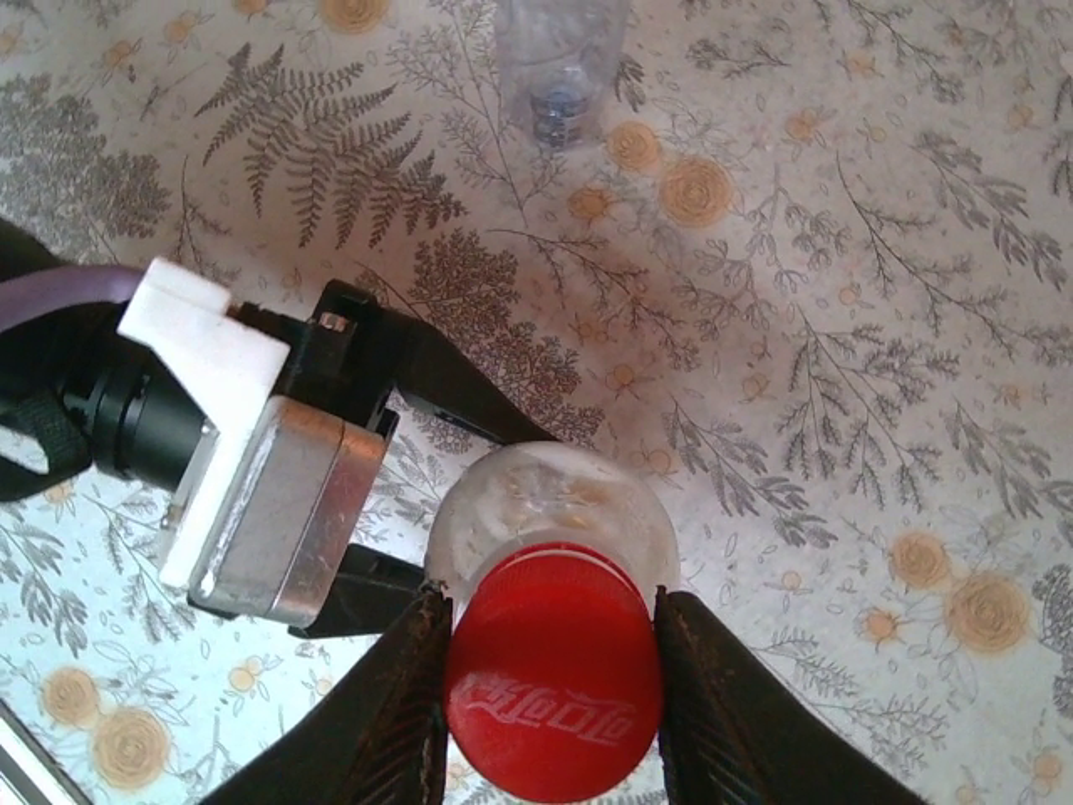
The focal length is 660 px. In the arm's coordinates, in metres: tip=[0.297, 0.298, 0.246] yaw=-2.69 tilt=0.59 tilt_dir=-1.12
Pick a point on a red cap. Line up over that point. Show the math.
Red cap: pixel (554, 695)
Where the gripper would land: (552, 627)
Offset right in the picture ≈ 0.000 m
Offset up in the picture ≈ -0.007 m
Picture right, in the arm's axes = (cos(yaw), sin(yaw)) = (cos(-2.69), sin(-2.69)) = (-0.900, -0.436)
Picture up, in the arm's axes = (-sin(yaw), cos(yaw)) = (0.436, -0.900)
Move = offset right × picture right + offset up × picture up = 0.000 × (-0.900, -0.436) + (-0.007) × (0.436, -0.900) = (-0.003, 0.006) m
Target = tip + move = (0.297, 0.298) + (-0.003, 0.006) = (0.294, 0.304) m
Distance to move = √((-0.003)² + 0.006²) = 0.007 m
Already lined up (within 0.02 m)? 0.007 < 0.02, so yes
